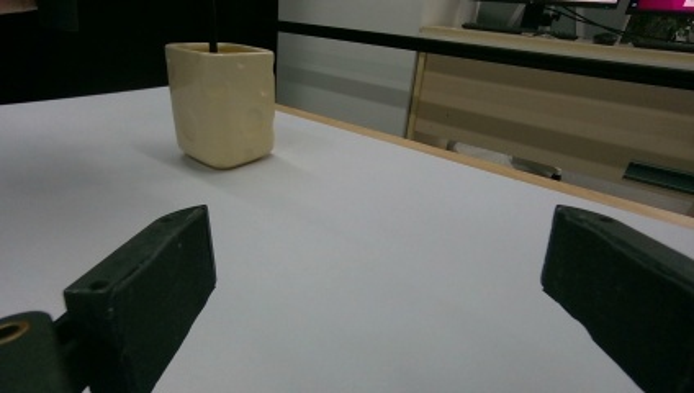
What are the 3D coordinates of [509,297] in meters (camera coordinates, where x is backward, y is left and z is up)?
(-0.225, -0.104, -0.064)

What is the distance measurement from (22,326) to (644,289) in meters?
0.108

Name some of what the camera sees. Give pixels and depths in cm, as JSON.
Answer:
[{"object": "cup", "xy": [221, 102], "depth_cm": 31.7}]

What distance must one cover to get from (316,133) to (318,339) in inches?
13.55

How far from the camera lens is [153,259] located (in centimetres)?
6.8

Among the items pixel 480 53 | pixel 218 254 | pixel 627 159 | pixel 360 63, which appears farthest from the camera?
pixel 360 63

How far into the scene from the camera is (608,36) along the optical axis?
1194 mm

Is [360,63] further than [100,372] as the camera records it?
Yes

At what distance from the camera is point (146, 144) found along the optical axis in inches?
15.70

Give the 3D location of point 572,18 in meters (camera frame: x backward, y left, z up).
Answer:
(-1.712, -1.096, 0.861)

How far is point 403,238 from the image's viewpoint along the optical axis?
10.82 inches

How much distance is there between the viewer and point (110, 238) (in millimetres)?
243

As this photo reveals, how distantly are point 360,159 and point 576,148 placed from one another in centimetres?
117.3

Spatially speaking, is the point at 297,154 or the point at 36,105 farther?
the point at 36,105

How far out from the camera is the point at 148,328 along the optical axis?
6.6cm

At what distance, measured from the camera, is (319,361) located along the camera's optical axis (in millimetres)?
172

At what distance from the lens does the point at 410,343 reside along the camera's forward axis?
186mm

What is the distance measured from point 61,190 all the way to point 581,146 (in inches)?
56.72
